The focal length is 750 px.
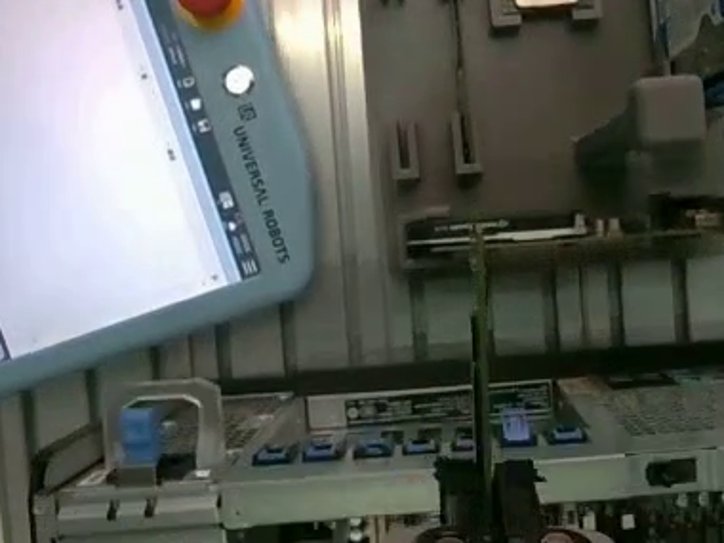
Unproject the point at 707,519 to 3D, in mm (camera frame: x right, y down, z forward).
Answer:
(202, 145, 420)

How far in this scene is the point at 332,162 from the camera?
454 mm

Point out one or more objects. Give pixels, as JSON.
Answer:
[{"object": "ram", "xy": [477, 355]}]

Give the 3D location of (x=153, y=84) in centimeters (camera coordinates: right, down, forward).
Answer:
(-11.6, -10.5, 43.5)

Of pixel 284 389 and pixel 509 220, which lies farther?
pixel 284 389

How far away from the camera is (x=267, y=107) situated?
16.75 inches

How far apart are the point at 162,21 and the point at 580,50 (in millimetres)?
240

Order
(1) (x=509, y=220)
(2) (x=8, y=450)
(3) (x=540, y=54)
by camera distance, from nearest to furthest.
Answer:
1. (1) (x=509, y=220)
2. (3) (x=540, y=54)
3. (2) (x=8, y=450)

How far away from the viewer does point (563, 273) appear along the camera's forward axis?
44.3cm

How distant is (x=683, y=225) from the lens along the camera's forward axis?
1.188 ft

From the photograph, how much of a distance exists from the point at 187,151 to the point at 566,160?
0.718 ft

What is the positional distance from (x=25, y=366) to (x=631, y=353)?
0.34 meters

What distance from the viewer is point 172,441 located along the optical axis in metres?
0.34

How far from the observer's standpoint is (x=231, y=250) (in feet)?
1.43

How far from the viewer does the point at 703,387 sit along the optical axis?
1.223 ft

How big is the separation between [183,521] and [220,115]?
224 mm

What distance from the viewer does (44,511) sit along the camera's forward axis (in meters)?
0.30

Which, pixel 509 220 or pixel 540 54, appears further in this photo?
pixel 540 54
